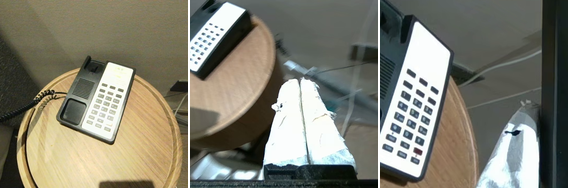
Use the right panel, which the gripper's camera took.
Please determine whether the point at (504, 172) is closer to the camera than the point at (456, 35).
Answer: Yep.
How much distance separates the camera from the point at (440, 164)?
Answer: About 58.6 centimeters.
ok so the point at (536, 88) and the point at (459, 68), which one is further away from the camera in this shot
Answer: The point at (536, 88).
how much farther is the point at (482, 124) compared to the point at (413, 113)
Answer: About 85.6 centimeters.
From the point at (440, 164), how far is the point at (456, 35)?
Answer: About 34.9 centimeters.
